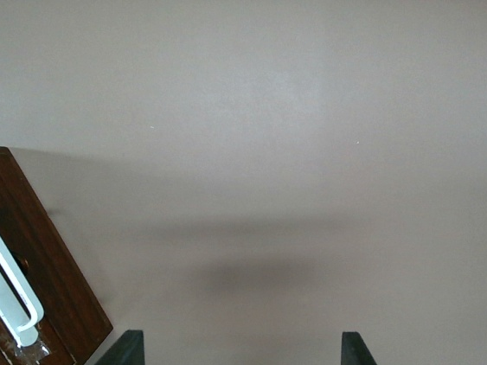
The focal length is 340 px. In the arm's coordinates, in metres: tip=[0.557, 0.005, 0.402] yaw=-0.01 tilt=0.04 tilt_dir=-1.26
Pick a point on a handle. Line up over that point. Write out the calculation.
Handle: at (19, 323)
Where the gripper would land: (253, 192)
Offset right in the picture ≈ -0.289 m
Offset up in the picture ≈ -0.133 m
Picture right, in the arm's axes = (cos(yaw), sin(yaw)) = (cos(-0.01), sin(-0.01)) = (1.000, -0.010)
Picture up, in the arm's axes = (-sin(yaw), cos(yaw)) = (0.010, 1.000)
Move = offset right × picture right + offset up × picture up = -0.289 × (1.000, -0.010) + (-0.133) × (0.010, 1.000) = (-0.290, -0.130) m
Target = tip + move = (0.557, 0.005) + (-0.290, -0.130) = (0.267, -0.125) m
Distance to move = √((-0.290)² + (-0.130)²) = 0.318 m
Lined up to begin with (within 0.02 m)? 0.318 ≥ 0.02, so no
